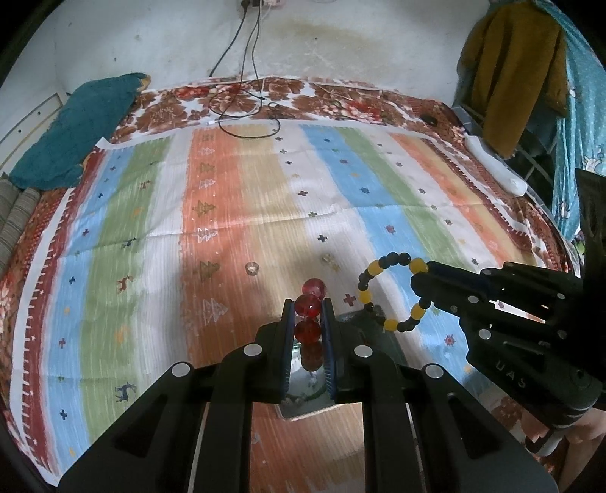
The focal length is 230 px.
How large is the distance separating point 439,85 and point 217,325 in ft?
4.897

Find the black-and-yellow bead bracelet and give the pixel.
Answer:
(390, 292)

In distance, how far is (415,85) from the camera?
36.14 inches

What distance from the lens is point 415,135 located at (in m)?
0.802

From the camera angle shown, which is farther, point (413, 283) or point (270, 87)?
point (270, 87)

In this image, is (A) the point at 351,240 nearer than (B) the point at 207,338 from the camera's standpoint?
No

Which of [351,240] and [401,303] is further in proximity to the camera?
[351,240]

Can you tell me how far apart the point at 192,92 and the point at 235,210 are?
0.689 m

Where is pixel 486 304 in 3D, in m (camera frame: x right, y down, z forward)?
(0.101, 0.031, 0.100)

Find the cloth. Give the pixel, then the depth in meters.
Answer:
(235, 212), 0.390 meters

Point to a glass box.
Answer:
(307, 394)

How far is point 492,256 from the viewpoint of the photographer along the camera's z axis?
1.448ft

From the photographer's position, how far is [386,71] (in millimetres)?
844

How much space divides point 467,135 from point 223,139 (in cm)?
116.4

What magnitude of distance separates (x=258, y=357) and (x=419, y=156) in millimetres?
805

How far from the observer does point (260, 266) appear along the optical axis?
0.334 metres

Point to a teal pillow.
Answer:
(76, 129)

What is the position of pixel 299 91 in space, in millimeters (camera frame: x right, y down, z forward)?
(-32, -633, 773)

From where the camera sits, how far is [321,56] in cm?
75.4

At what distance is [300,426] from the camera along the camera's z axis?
0.205m

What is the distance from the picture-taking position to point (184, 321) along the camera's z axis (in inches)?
10.10
